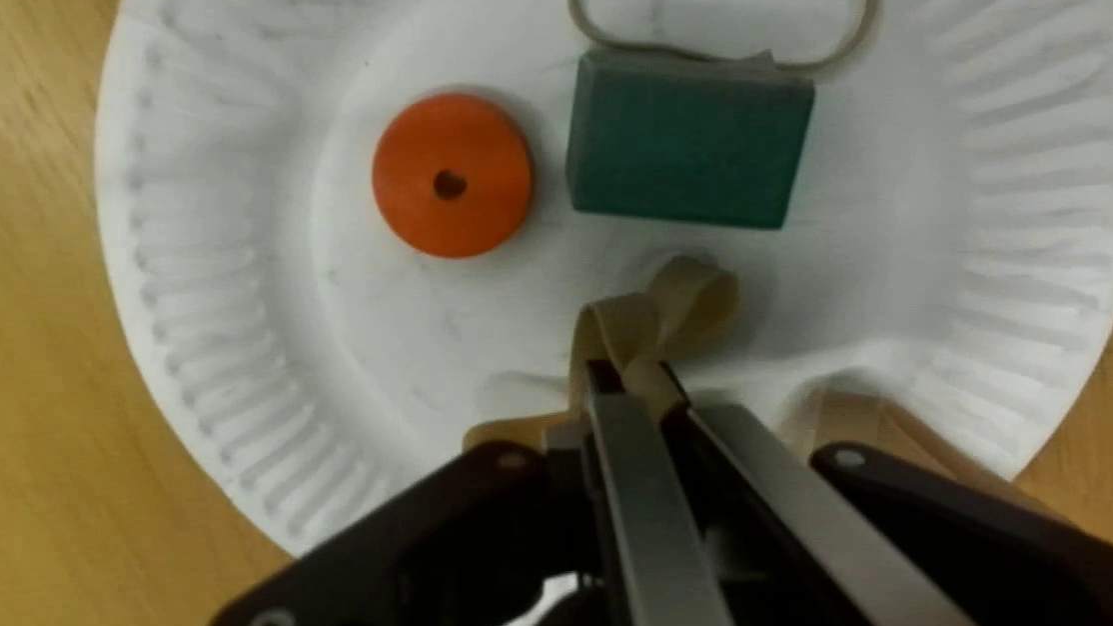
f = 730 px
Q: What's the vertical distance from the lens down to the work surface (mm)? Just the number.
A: 179
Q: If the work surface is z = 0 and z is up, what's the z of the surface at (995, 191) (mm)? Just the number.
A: 0
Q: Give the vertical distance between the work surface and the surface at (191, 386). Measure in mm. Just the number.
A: 16
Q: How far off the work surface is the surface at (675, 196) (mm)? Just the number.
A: 26
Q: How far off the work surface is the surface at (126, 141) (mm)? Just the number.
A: 16
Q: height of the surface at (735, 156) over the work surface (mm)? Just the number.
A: 26
